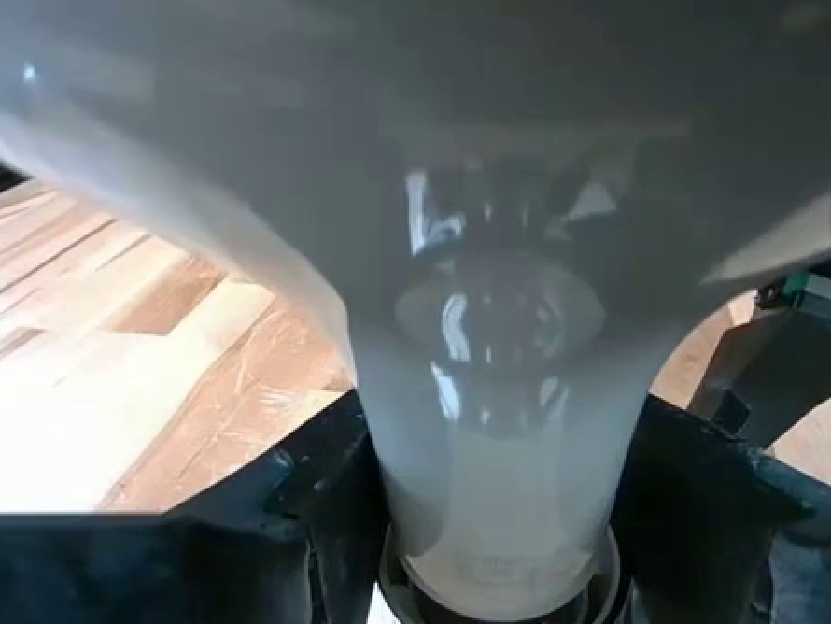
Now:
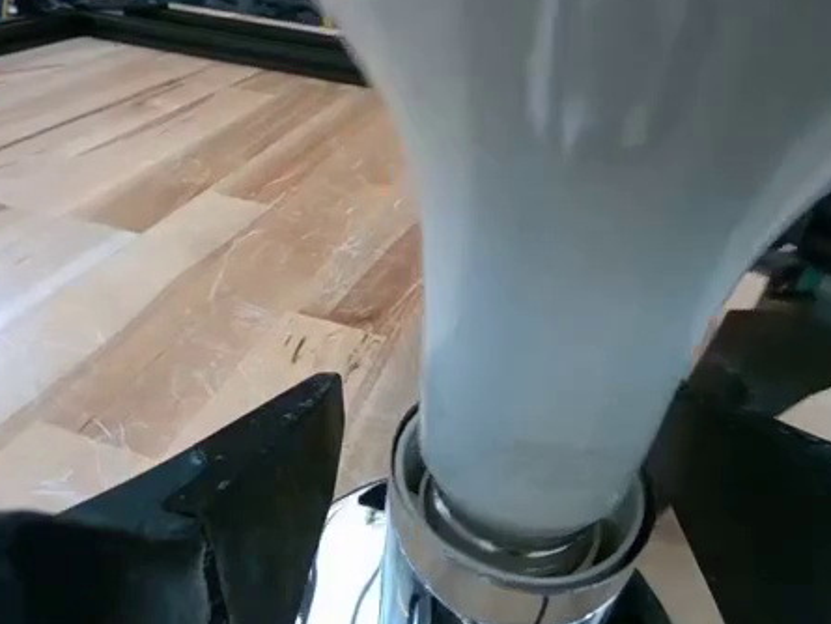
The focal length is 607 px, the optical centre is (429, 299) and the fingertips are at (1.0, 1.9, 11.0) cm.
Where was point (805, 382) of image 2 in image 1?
[806, 389]
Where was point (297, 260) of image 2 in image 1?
[315, 338]
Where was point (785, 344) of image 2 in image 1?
[781, 354]
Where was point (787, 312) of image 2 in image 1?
[780, 321]
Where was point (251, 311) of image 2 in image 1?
[277, 396]
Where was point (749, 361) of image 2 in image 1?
[745, 375]
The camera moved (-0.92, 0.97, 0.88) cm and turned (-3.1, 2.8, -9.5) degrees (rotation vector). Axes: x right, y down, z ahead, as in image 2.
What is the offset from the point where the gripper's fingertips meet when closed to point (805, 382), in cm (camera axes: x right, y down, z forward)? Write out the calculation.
In image 1: (806, 389)
Lens distortion: small
With the camera's turn undone = (806, 389) rotated by (3.1, -2.8, 9.5) degrees = (747, 410)
Shift in x = 747 - 805 = -58 px
Pixels from centre = 747 - 429 = 318 px
Depth = (focal length * move right - pixels from centre * move ahead) / shift = (607 * (-0.92) - 318 * 0.88) / (-58) = (-558.44 - 279.84) / (-58) = -838.28 / (-58) = 14.5 cm
Right of the camera = (x - centre x) * depth / focal length = (805 - 429) * 14.5 / 607 = 9.0 cm
Down from the camera = (y - centre y) * depth / focal length = (382 - 299) * 14.5 / 607 = 2.0 cm
Offset = (right, down, depth) - fingertips = (9.0, 2.0, 14.5) - (1.0, 1.9, 11.0) = (8.0, 0.1, 3.5) cm
If I closed now, would that point be between the fingertips? no
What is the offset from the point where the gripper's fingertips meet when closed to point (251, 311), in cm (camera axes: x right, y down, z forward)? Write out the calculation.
In image 1: (277, 396)
Lens distortion: small
With the camera's turn undone = (277, 396) rotated by (3.1, -2.8, 9.5) degrees = (235, 335)
Shift in y = 335 - 311 = 24 px
Pixels from centre = 335 - 299 = 36 px
Depth = (focal length * move down - pixels from centre * move ahead) / shift = (607 * 0.97 - 36 * 0.88) / 24 = (588.79 - 31.68) / 24 = 557.11 / 24 = 23.2 cm
Right of the camera = (x - centre x) * depth / focal length = (251 - 429) * 23.2 / 607 = -6.8 cm
Down from the camera = (y - centre y) * depth / focal length = (311 - 299) * 23.2 / 607 = 0.5 cm
Offset = (right, down, depth) - fingertips = (-6.8, 0.5, 23.2) - (1.0, 1.9, 11.0) = (-7.8, -1.4, 12.2) cm
If I closed now, would that point be between the fingertips? no
